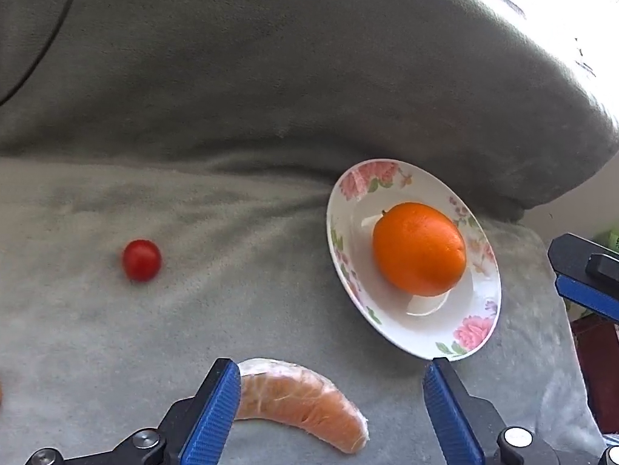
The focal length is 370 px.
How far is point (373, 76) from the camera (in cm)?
24.3
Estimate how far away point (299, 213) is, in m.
0.28
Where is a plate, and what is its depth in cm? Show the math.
Position in the image: (450, 326)
Endpoints: (344, 174), (482, 345)
Size in pixels = sqrt((482 - 344)^2 + (345 - 174)^2) = 220 px
Actual size ≈ 17.7 cm
Distance = focal length * actual size / size in pixels = 370 * 17.7 / 220 = 29.8 cm
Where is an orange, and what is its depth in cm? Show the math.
Position in the image: (419, 249)
Endpoints: (377, 222), (460, 277)
Size in pixels = sqrt((460 - 377)^2 + (277 - 222)^2) = 100 px
Actual size ≈ 7.7 cm
Distance = focal length * actual size / size in pixels = 370 * 7.7 / 100 = 28.5 cm
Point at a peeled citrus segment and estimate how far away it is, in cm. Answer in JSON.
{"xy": [281, 391], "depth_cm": 20.6}
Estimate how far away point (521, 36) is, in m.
0.22
